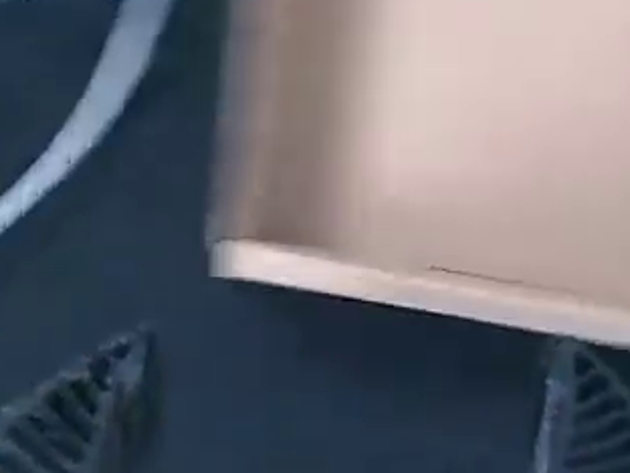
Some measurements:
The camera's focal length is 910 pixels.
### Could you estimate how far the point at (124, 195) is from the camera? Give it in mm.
228mm

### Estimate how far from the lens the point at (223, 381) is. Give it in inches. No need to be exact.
9in

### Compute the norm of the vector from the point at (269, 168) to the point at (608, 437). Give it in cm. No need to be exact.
12cm

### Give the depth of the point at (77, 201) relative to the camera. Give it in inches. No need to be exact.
9in

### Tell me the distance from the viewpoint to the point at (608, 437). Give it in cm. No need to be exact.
11cm

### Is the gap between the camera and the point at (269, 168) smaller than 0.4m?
yes

